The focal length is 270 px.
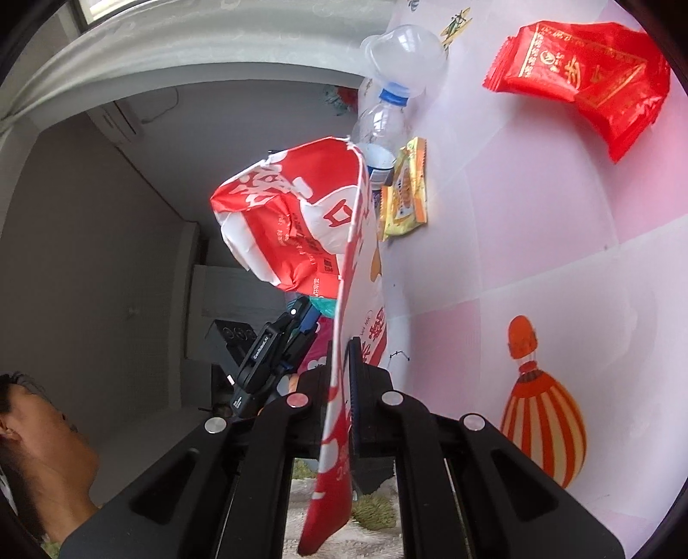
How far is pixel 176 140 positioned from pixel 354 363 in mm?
2554

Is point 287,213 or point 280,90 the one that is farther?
point 280,90

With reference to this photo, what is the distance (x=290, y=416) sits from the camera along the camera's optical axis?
67 millimetres

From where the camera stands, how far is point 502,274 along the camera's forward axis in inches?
5.15

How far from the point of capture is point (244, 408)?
0.846 feet

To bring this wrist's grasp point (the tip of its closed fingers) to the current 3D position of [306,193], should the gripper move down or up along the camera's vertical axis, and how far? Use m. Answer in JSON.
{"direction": "up", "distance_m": 0.085}

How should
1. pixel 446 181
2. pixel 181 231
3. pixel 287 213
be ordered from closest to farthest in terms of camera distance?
pixel 287 213
pixel 446 181
pixel 181 231

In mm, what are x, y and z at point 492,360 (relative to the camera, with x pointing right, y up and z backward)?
(87, -45, -130)

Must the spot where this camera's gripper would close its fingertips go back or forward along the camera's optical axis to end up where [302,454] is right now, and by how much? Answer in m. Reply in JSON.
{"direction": "back", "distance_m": 0.068}

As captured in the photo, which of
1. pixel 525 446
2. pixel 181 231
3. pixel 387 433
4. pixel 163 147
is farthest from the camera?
pixel 181 231

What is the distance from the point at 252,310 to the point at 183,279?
1113mm

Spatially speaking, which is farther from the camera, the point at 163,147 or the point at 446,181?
the point at 163,147

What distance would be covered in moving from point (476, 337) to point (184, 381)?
4095 mm

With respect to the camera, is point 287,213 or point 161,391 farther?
point 161,391

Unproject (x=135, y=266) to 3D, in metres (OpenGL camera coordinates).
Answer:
(-2.347, 0.183, -2.333)

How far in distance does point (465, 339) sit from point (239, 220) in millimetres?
161

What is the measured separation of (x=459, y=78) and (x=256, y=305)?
143.17 inches

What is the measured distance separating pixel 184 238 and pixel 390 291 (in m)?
3.938

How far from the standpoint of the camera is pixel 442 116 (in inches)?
7.60

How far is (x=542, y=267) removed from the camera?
10.0cm

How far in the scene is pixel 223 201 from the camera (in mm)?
141

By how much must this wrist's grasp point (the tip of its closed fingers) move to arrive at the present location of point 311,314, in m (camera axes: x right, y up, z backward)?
(-0.037, -0.002, -0.184)

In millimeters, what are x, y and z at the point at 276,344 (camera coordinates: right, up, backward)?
(-77, -74, -300)

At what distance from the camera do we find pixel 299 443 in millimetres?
62

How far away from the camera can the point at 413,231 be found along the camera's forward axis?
251 millimetres

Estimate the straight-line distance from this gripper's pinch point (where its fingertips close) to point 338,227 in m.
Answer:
0.069

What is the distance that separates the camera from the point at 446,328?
0.181m
